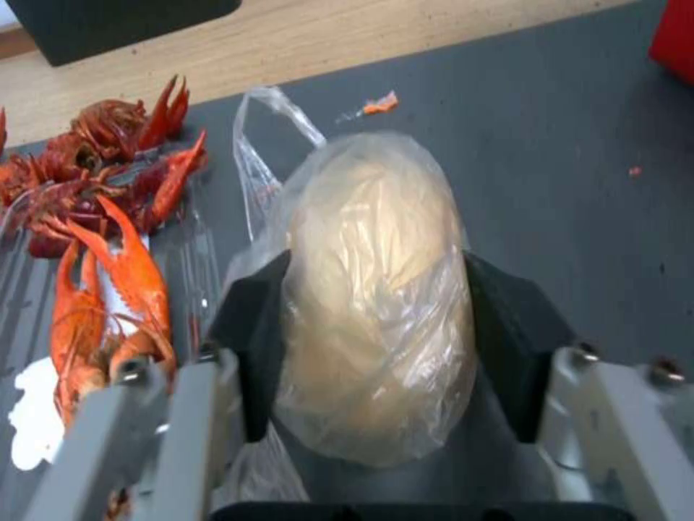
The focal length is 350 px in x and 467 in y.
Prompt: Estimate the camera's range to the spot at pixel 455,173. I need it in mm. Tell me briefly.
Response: Looks like 164 millimeters.

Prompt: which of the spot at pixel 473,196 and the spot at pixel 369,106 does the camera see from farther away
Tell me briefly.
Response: The spot at pixel 369,106 lies farther out.

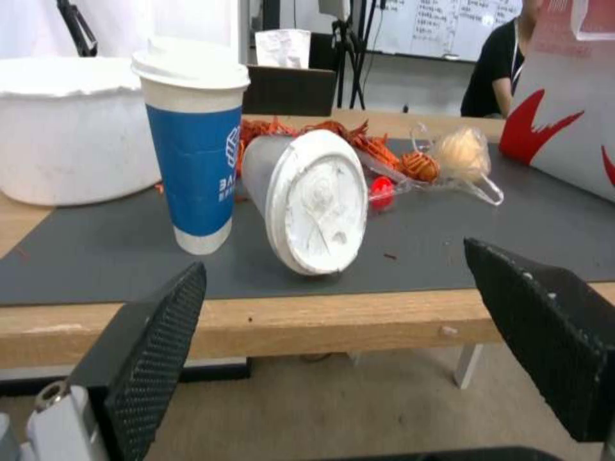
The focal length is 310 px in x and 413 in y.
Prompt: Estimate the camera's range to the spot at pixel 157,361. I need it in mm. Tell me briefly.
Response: Looks like 82 millimeters.

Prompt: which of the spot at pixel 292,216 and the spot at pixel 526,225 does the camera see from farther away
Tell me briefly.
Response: The spot at pixel 526,225 lies farther out.

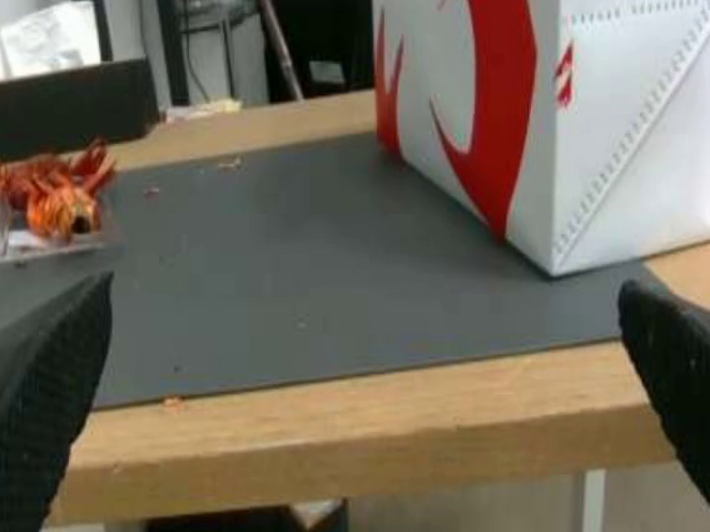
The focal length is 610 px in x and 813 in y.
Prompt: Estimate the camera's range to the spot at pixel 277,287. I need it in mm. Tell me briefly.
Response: Looks like 335 millimeters.

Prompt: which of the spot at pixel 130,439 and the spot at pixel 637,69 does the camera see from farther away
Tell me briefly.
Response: The spot at pixel 637,69 lies farther out.

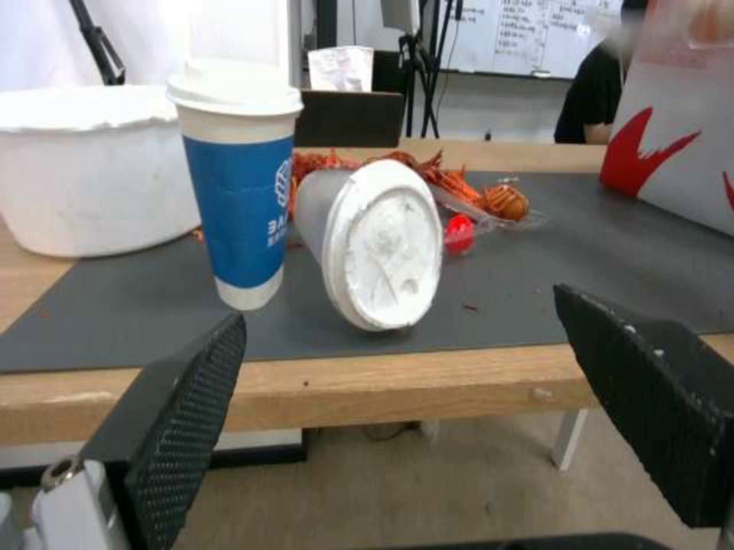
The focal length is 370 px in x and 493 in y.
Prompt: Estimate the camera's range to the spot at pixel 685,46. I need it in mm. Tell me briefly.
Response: Looks like 448 millimeters.

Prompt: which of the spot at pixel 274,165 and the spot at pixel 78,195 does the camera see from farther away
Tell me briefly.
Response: The spot at pixel 78,195 lies farther out.

